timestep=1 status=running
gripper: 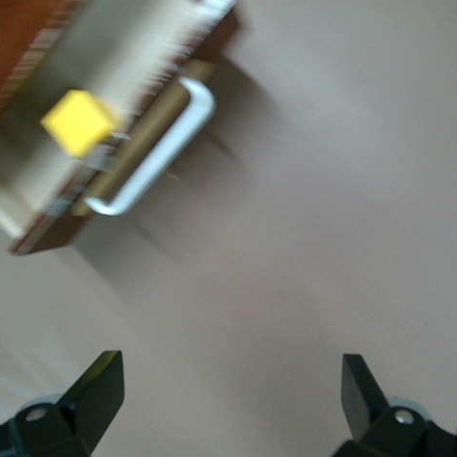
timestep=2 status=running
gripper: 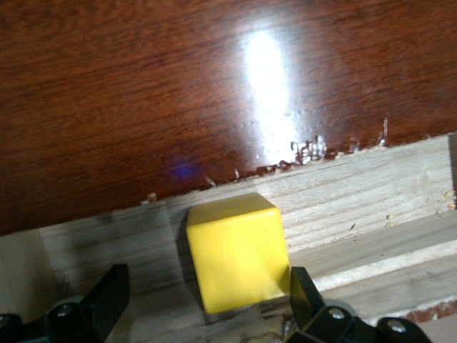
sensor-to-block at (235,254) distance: 0.146 m
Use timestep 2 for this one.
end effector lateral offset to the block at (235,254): Right 0.014 m
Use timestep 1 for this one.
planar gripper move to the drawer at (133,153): Left 0.115 m / up 0.108 m
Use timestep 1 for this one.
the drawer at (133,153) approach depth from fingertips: 0.225 m
